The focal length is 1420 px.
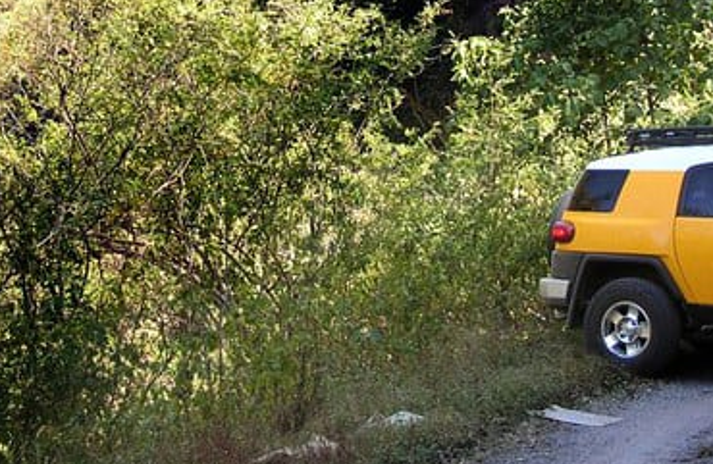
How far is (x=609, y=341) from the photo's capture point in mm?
11277

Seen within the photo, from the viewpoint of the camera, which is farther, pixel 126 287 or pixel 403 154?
pixel 403 154

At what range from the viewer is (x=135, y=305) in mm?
11636

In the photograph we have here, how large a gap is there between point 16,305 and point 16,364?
47 centimetres

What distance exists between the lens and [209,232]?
42.3ft

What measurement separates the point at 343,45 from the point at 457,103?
2.99 metres

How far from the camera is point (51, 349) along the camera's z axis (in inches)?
334

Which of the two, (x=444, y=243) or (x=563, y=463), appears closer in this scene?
(x=563, y=463)

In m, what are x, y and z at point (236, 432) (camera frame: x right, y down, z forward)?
(-0.68, 1.14, 8.21)

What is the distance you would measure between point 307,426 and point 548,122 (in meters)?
7.32

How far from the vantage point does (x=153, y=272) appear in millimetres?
12301

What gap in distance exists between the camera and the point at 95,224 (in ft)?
33.6

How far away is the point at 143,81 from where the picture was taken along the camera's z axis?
1286 cm

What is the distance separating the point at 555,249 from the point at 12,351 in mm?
4886

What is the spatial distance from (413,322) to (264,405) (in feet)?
10.4

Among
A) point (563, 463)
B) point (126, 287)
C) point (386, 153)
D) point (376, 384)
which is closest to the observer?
point (563, 463)

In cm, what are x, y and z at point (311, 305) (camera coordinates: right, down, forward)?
(-35, 57, 1121)

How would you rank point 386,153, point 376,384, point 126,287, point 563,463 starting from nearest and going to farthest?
point 563,463 → point 376,384 → point 126,287 → point 386,153

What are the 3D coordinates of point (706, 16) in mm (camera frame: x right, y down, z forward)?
(3839, -2365, 15335)

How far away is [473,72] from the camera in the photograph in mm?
16722

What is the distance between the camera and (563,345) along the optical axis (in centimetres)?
1194

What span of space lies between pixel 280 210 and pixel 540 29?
472 centimetres

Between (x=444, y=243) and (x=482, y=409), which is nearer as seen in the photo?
(x=482, y=409)
